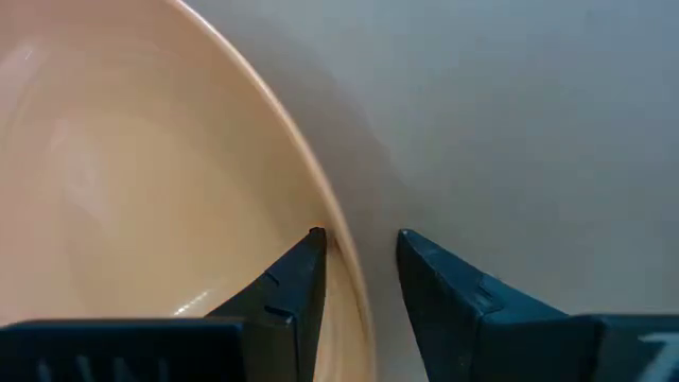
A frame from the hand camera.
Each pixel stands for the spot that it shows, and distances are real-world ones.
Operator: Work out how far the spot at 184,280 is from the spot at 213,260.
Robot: That's roughly 0.7 inches.
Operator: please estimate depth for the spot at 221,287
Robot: Roughly 5.0 inches from the viewpoint.
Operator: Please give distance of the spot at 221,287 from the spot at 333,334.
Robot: I'd say 1.8 inches.
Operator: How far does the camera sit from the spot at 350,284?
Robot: The camera is 4.4 inches from the spot at 350,284.
